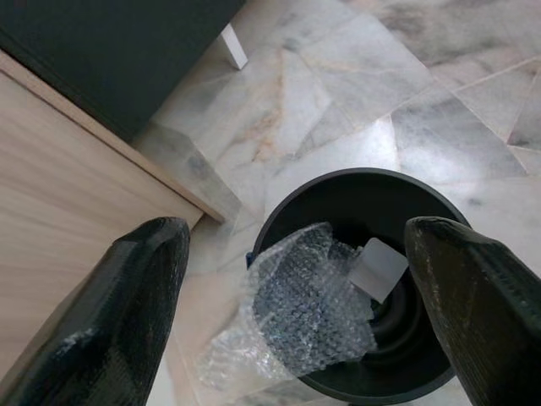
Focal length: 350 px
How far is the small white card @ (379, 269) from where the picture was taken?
65.9 cm.
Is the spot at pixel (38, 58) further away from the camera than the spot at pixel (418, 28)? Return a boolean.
False
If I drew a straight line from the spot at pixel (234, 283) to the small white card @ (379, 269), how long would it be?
32.1 cm.
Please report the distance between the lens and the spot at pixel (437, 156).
74.5 cm.
